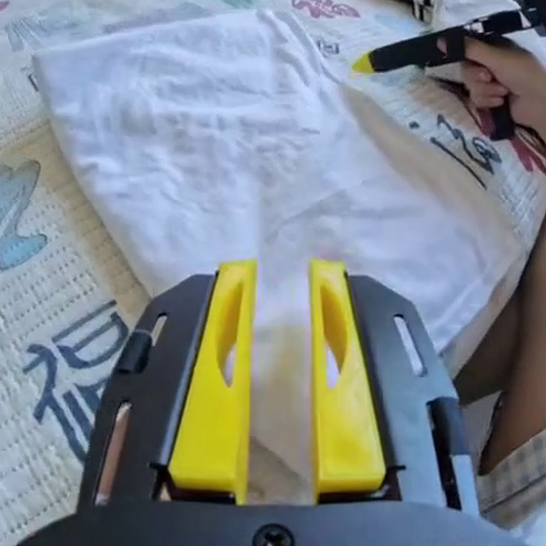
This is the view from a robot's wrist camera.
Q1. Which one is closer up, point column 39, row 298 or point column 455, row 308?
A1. point column 39, row 298

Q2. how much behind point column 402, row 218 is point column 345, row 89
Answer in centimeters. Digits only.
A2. 9.6

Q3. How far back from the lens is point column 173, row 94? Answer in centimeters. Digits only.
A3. 31.1

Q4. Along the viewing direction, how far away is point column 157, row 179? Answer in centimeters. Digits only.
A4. 27.3

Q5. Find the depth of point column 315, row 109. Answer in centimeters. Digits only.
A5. 34.9

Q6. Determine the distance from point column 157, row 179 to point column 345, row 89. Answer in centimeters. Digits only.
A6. 24.9

